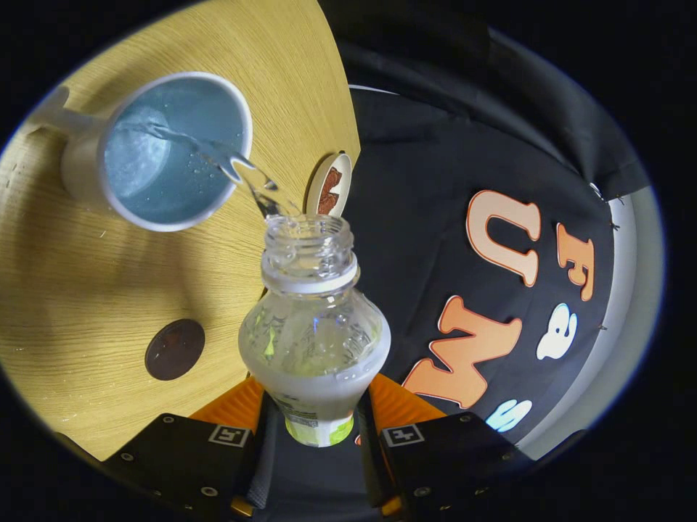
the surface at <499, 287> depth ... 0.612 meters
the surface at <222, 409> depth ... 0.077 meters
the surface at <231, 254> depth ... 0.310 meters
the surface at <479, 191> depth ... 0.679 meters
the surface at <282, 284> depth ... 0.076 meters
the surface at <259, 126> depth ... 0.241 meters
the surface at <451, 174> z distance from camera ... 0.702 meters
